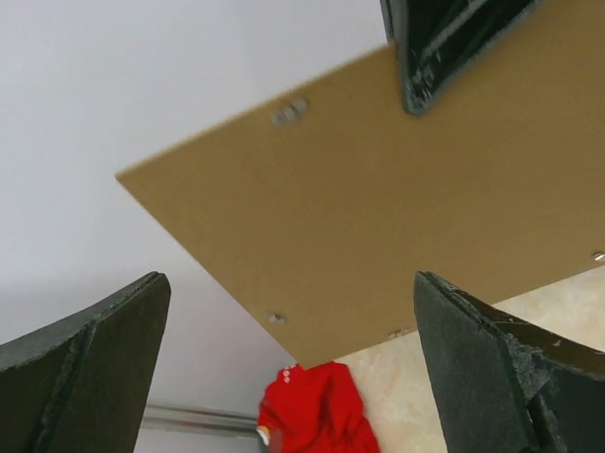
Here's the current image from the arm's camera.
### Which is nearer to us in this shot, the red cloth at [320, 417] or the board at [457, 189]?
Closer: the board

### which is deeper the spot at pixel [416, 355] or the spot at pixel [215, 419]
The spot at pixel [215, 419] is more distant.

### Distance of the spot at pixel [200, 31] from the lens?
57.5 cm or so.

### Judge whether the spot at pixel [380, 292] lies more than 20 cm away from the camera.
Yep

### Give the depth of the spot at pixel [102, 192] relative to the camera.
57.3 cm.

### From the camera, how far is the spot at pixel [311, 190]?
27.3 cm from the camera.

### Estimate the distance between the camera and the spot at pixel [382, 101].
It's about 23.8 cm away.

